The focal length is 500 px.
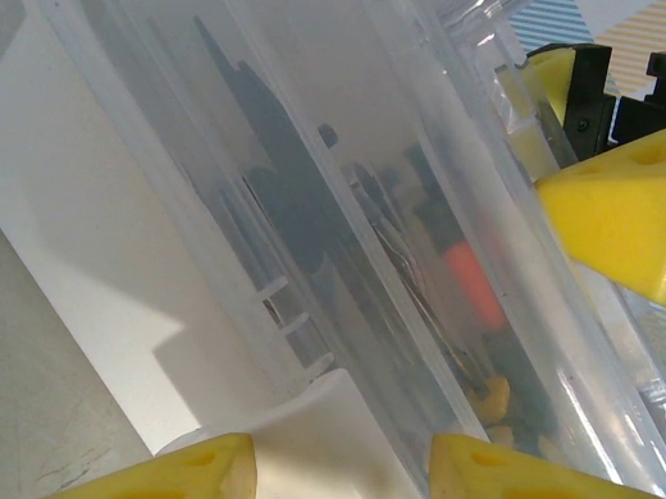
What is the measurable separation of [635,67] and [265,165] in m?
0.692

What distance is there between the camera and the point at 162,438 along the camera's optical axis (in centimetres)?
14.0

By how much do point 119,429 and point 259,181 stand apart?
0.091 metres

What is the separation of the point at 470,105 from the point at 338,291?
44 millimetres

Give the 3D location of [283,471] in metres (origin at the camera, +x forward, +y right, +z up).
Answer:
(0.095, -0.010, -0.043)

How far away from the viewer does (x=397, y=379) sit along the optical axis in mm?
104

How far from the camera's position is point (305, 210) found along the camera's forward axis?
103 millimetres

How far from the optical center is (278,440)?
0.095 m

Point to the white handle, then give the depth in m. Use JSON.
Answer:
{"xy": [322, 468], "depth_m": 0.094}

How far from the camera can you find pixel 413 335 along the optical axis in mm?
99

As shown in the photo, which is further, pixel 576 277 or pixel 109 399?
pixel 109 399

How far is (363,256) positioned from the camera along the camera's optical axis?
100mm

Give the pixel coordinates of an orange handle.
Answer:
[474, 284]

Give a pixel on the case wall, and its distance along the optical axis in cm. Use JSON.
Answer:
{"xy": [258, 219], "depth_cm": 10.6}

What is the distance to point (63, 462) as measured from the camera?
5.13 inches

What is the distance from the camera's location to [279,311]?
0.344 ft

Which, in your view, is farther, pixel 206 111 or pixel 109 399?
pixel 109 399

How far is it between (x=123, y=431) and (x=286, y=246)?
0.280ft

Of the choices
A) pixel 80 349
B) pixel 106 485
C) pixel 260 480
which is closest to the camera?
pixel 106 485

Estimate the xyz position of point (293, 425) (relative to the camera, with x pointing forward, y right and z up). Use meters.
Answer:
(0.094, -0.007, -0.033)
